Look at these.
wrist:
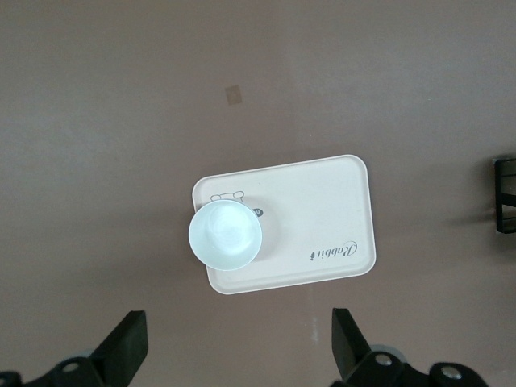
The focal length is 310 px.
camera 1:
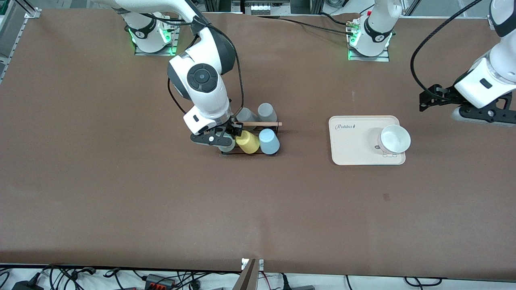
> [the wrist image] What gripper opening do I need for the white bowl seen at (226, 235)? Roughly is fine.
About 12cm.
